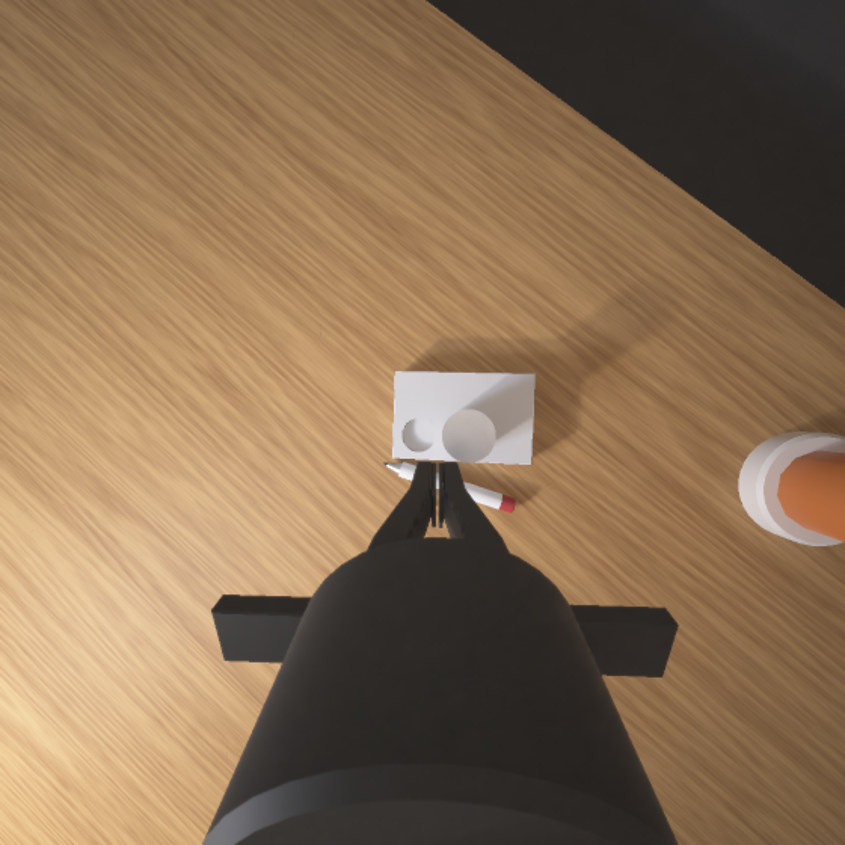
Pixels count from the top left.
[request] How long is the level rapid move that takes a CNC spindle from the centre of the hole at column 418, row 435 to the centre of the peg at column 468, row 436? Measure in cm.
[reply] ~4.2 cm
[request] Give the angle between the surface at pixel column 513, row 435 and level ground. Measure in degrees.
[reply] ~0°
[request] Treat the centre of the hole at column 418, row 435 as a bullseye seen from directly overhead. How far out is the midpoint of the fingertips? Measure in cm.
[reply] ~2.8 cm
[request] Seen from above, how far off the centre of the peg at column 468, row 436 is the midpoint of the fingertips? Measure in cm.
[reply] ~2.4 cm
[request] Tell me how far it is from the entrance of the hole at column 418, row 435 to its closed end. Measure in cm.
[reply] ~0.6 cm
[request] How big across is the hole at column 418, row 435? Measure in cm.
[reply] ~3.0 cm
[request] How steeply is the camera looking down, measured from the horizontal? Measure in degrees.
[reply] ~83°
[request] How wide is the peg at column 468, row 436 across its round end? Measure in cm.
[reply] ~3.8 cm
